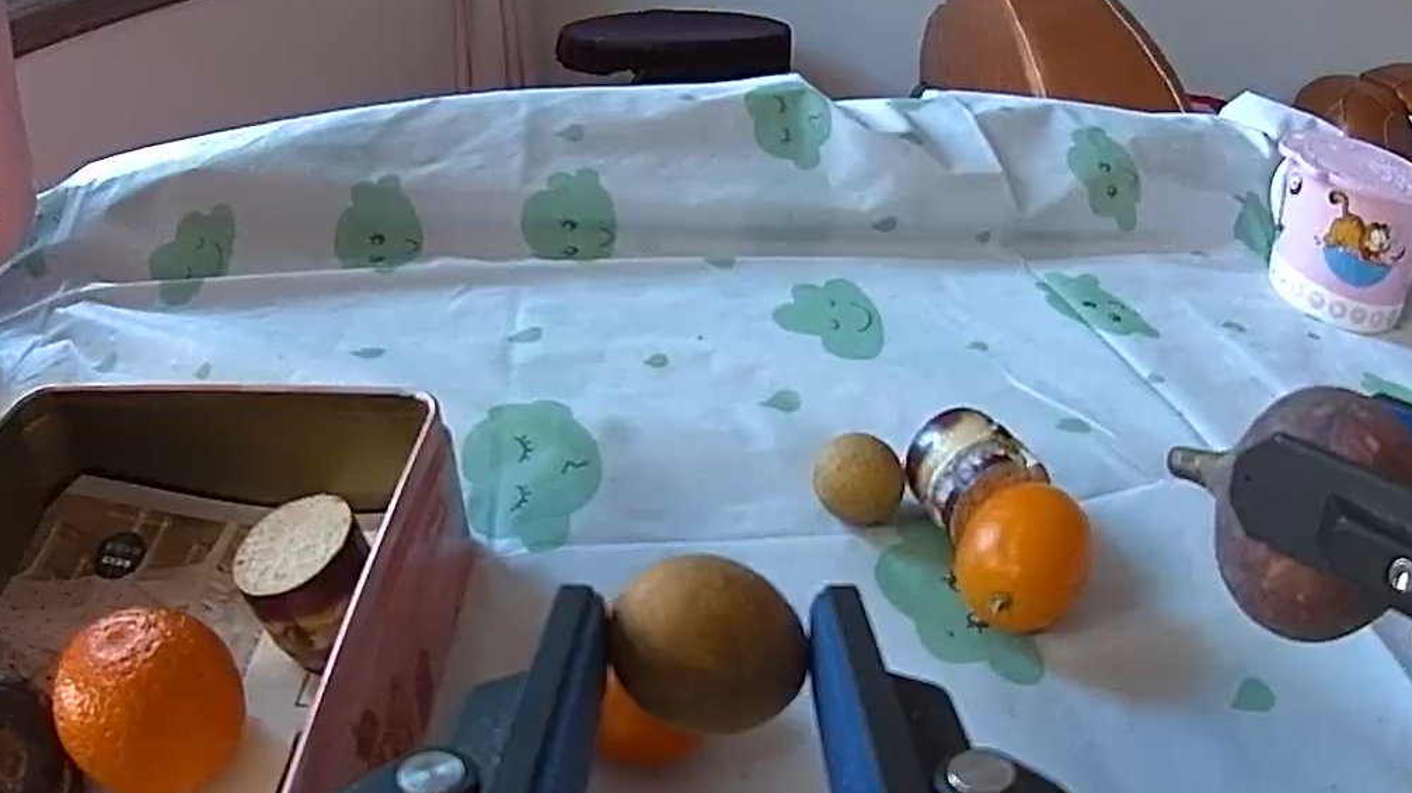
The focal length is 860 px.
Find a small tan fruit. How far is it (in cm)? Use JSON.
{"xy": [856, 475], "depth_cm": 23.6}
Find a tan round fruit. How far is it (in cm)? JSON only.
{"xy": [707, 642], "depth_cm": 11.1}
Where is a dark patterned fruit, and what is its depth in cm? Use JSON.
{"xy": [972, 463], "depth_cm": 22.1}
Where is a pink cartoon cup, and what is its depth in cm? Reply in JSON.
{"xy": [1352, 237], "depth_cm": 33.9}
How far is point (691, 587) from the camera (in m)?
0.12
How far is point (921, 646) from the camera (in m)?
0.20
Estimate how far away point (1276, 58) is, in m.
2.08
